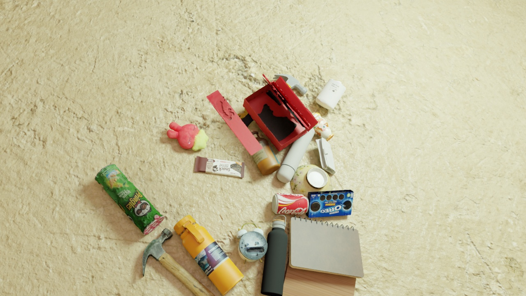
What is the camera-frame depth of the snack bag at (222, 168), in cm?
121.0
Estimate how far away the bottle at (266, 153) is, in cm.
123.9
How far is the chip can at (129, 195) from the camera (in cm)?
107.2
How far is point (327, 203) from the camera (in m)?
1.188
